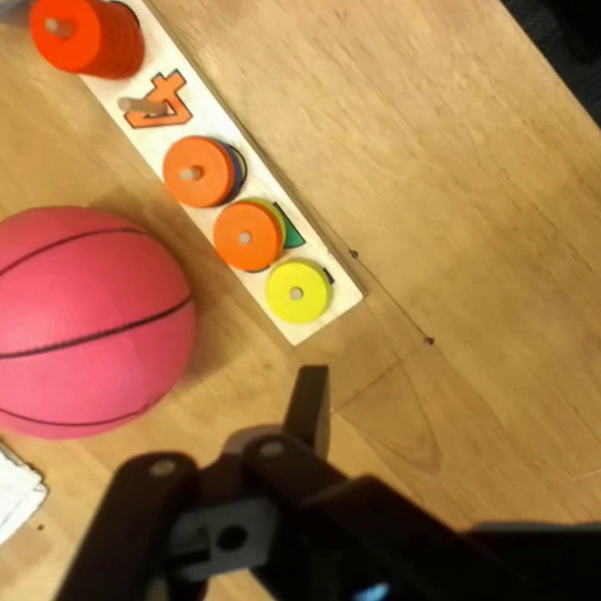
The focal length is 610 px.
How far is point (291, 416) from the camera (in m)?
0.13
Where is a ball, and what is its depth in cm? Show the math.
Position in the image: (65, 305)
Endpoints: (63, 207), (63, 437)
Size in the image = 437 − 207 = 230 px
Real size ≈ 10.7 cm
Distance from the camera = focal length × real size / size in the image = 610 × 10.7 / 230 = 28.4 cm
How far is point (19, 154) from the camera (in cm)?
35.9
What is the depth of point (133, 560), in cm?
8.6
